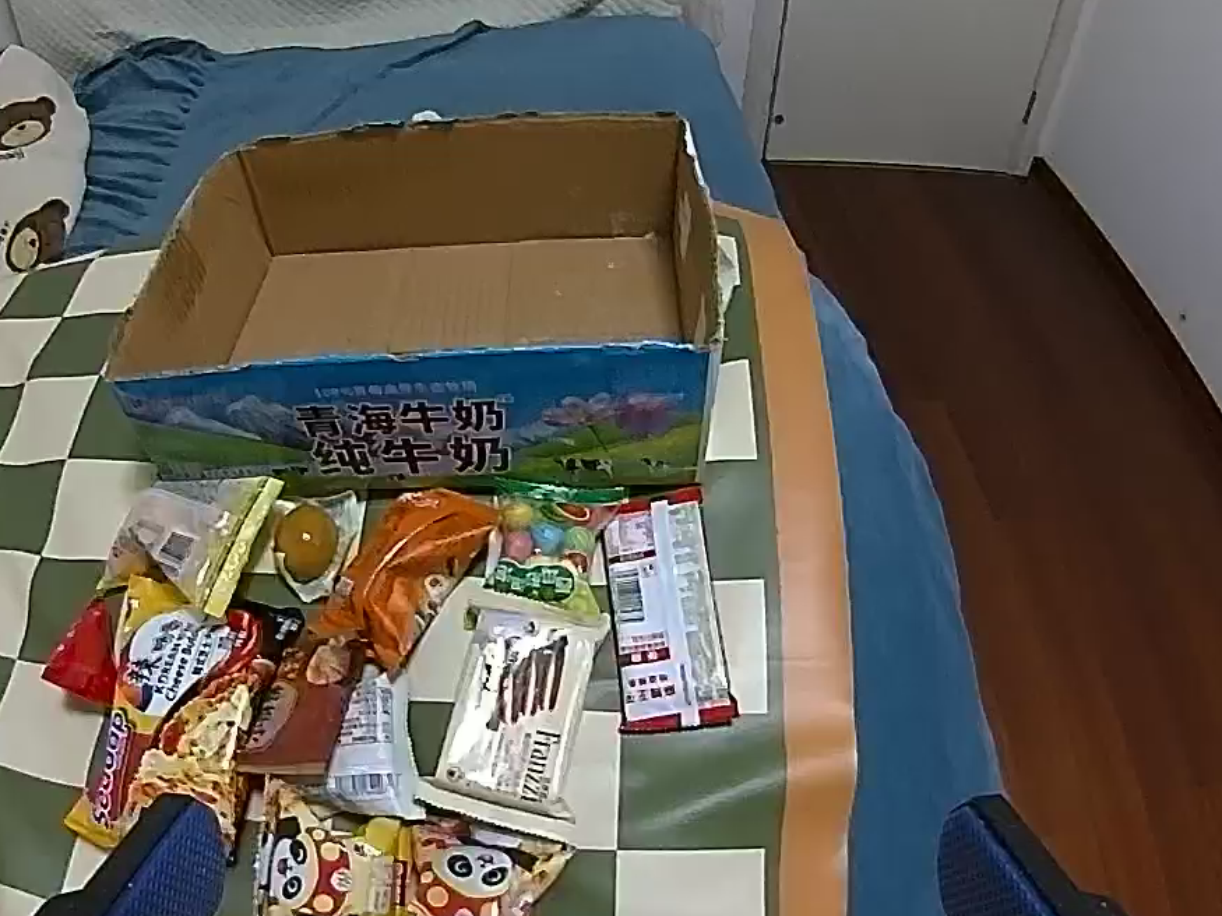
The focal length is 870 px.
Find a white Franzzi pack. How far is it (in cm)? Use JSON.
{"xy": [523, 710], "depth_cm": 44.1}
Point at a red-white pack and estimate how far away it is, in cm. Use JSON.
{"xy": [665, 617], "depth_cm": 46.9}
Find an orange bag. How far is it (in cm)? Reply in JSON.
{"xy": [415, 577], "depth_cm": 47.4}
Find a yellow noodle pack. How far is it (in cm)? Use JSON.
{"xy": [168, 721], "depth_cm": 43.2}
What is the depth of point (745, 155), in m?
1.306
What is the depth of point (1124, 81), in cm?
159.3
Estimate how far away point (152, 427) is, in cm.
45.6
